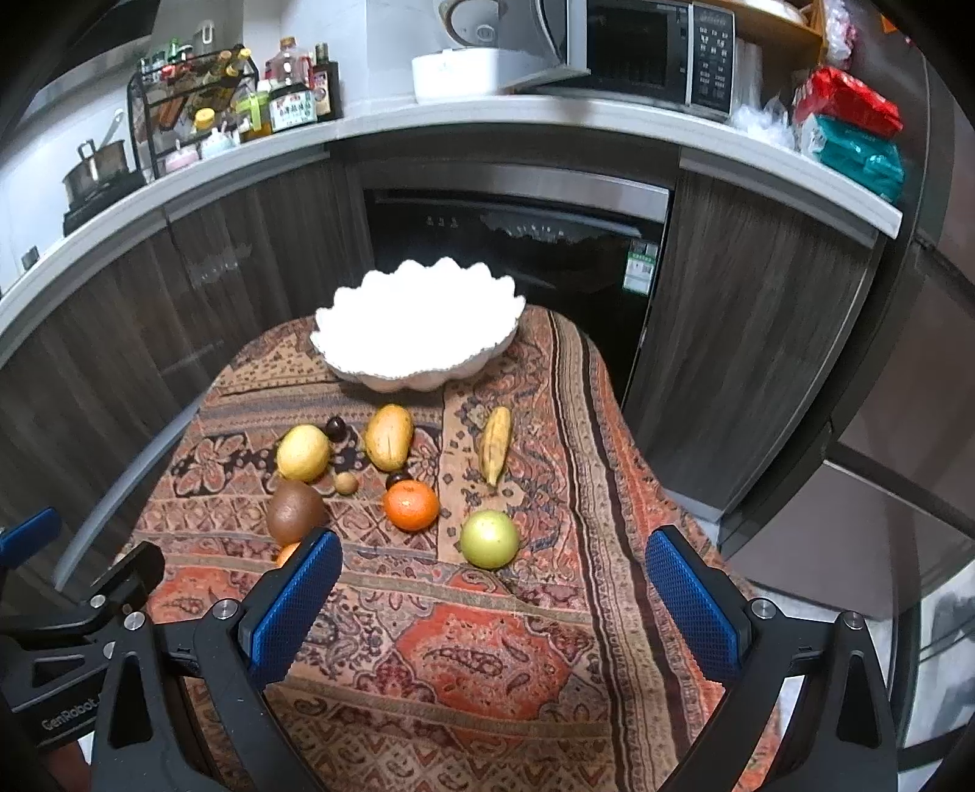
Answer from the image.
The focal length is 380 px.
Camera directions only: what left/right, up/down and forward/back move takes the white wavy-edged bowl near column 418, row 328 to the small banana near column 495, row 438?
right by 0.11 m, down by 0.16 m, back by 0.18 m
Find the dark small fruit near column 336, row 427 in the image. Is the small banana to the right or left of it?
right
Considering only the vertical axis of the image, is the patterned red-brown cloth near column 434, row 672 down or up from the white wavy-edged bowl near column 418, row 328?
down
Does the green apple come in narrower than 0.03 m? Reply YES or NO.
NO
